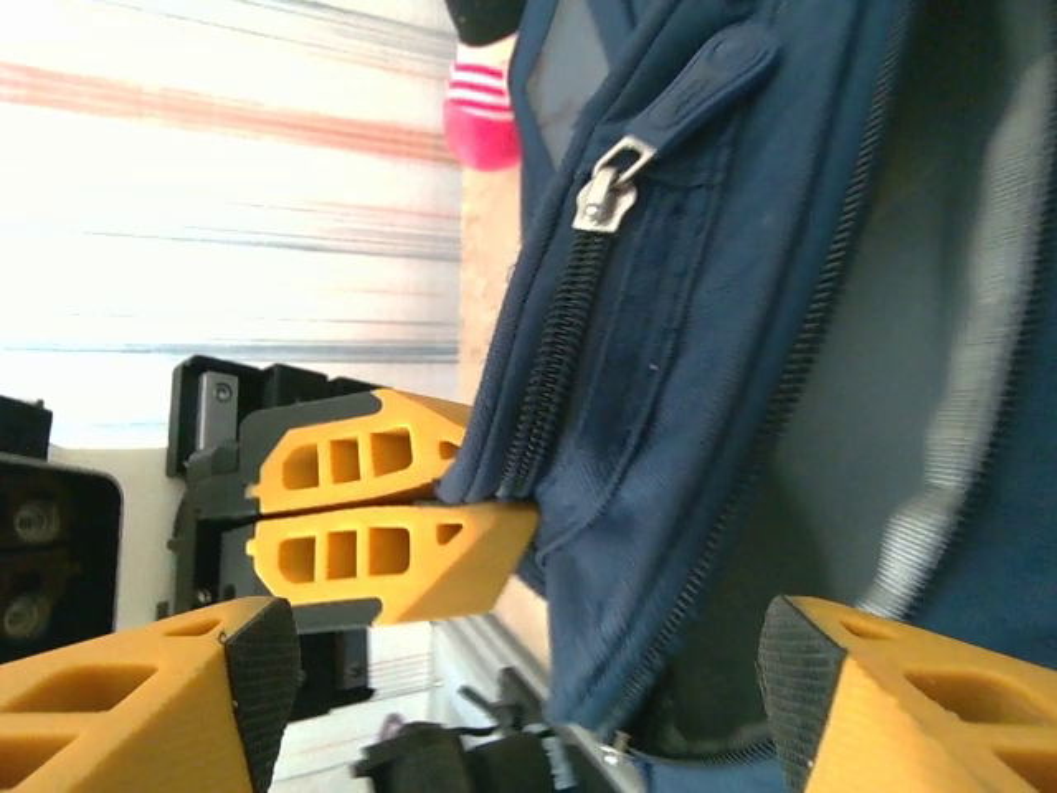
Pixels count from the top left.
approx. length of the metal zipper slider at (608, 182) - 2cm
